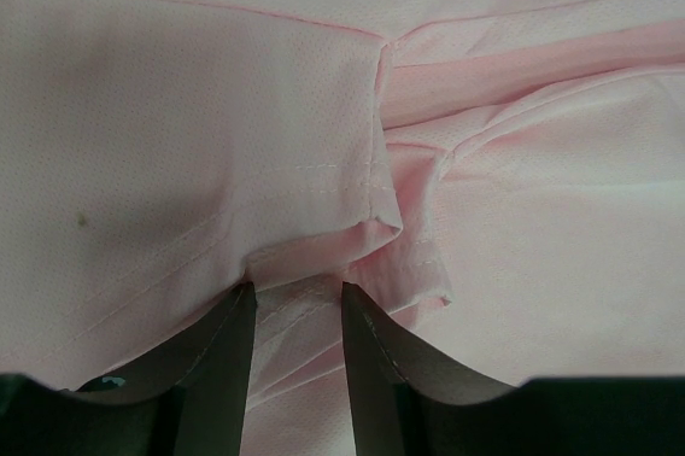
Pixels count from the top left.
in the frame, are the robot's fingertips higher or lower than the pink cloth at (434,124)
Lower
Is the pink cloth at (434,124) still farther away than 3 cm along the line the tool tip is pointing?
Yes
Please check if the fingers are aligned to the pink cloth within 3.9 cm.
No
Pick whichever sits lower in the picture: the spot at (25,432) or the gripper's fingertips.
The spot at (25,432)
